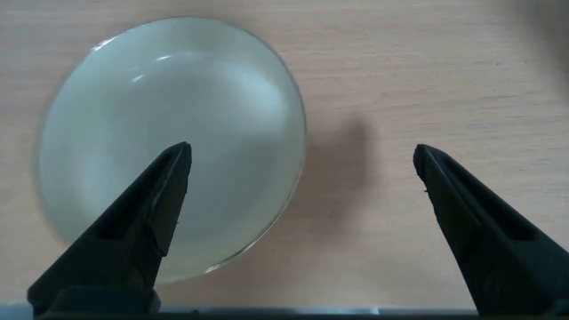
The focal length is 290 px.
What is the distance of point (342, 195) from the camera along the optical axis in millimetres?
153

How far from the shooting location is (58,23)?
208 mm

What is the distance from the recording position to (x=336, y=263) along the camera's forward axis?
0.142 meters

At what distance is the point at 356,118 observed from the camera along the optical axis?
0.546 feet

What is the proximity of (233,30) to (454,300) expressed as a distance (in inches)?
7.50

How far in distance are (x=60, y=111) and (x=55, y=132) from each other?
15 mm

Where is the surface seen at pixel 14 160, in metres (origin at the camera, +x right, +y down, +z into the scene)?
(-0.163, 0.001, 0.174)

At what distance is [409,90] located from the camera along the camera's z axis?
6.68 inches

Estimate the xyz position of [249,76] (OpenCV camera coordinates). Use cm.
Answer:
(-2.1, -5.2, 18.1)

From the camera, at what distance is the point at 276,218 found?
0.496ft

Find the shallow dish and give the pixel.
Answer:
[169, 143]

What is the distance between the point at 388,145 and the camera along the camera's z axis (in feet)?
0.524

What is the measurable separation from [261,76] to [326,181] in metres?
0.078

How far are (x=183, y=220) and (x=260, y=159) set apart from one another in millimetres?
53

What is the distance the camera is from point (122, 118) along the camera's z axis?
0.178 metres
